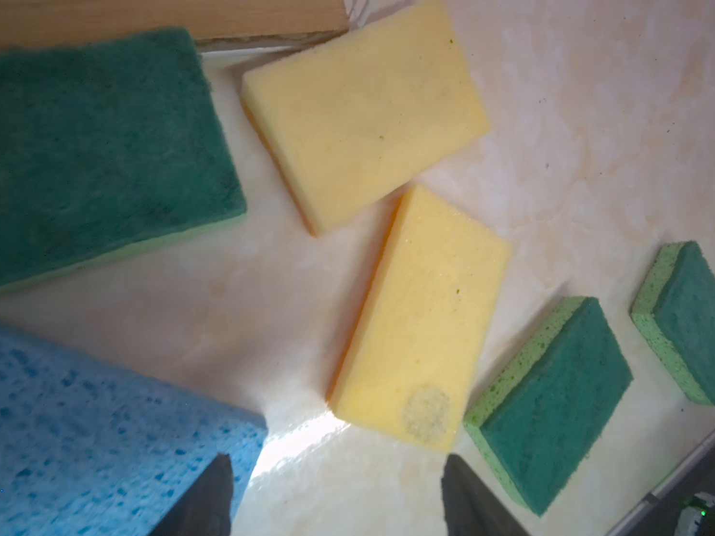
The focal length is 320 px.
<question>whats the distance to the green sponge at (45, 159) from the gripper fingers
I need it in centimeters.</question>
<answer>I'd put it at 13.6 cm.</answer>
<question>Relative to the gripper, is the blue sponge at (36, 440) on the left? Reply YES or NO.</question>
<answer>YES</answer>
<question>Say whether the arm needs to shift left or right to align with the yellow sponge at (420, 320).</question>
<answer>My answer: right.</answer>
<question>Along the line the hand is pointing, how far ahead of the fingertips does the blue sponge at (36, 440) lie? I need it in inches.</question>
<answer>Close to 0.7 in.</answer>
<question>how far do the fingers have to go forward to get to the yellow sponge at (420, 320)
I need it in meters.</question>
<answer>0.075 m from the fingertips.</answer>
